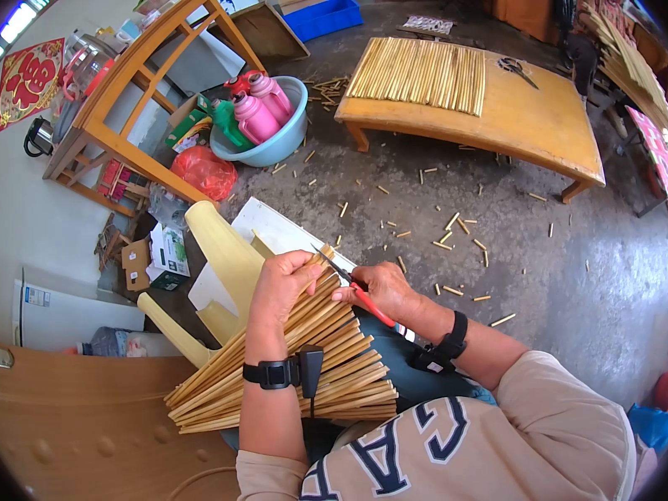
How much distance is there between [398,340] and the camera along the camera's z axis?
375 mm

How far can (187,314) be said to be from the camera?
1018 mm

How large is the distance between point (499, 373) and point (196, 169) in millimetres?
1147

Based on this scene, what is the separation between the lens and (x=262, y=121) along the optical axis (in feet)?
2.87

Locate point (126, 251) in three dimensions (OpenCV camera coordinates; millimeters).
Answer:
(-1010, 10, 948)

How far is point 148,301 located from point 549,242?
1217mm

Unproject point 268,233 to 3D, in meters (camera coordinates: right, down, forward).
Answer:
(-0.186, -0.048, 0.720)

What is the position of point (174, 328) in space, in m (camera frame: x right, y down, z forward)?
(-0.310, 0.155, 0.415)

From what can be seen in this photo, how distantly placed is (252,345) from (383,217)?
692mm

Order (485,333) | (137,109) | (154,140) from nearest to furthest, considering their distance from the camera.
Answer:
(485,333) → (137,109) → (154,140)

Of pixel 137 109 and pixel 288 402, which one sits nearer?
pixel 288 402

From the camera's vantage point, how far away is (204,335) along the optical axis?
3.211ft

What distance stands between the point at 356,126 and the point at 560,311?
3.161 ft

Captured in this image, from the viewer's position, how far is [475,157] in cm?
84.6

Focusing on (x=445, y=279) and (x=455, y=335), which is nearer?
(x=455, y=335)

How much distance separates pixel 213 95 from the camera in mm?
1461

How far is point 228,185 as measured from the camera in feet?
3.52

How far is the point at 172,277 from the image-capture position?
0.98 meters

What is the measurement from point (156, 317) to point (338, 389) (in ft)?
1.28

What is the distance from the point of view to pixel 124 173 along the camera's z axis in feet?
3.68

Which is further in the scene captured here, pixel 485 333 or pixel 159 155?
pixel 159 155

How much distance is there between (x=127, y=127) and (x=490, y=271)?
1312 mm

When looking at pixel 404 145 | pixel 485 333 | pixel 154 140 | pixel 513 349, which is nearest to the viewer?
pixel 513 349
